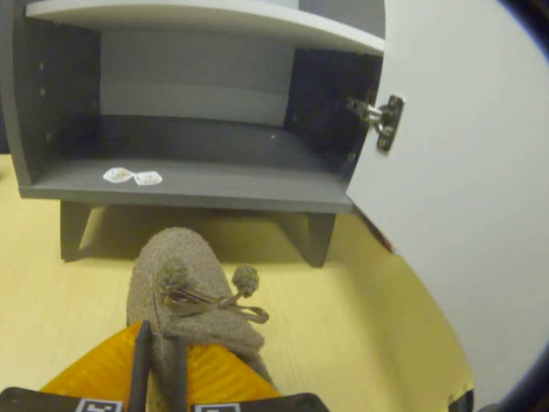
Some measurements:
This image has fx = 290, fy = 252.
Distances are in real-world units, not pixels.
Prompt: What's the distance between point [340, 387] and point [124, 377]? Use a full sentence.
Response: Between point [340, 387] and point [124, 377], the distance is 0.232m.

Prompt: Work out which of point [69, 89] and point [200, 355] is closer to the camera. Use a full sentence.
Response: When point [69, 89] and point [200, 355] are compared by distance to the camera, the closer is point [200, 355].

Prompt: Tell me how far into the scene point [124, 377] sits, measured from the camera. Use a full sentence.
Response: Point [124, 377] is at a depth of 0.076m.

Prompt: Please report the distance between the lens and point [328, 122]. Use a full sentence.
Response: The camera depth at point [328, 122] is 0.382m.

Prompt: Work out how far point [340, 387] is from the camera's viewpoint. Use a full sentence.
Response: In camera coordinates, point [340, 387] has a depth of 0.222m.

Prompt: Quick one: depth of point [391, 175]? Use a full sentence.
Response: Point [391, 175] lies at roughly 0.244m from the camera.

Prompt: Depth of point [71, 209] from the viewer? Use a full sentence.
Response: Measured from the camera, point [71, 209] is 0.238m away.

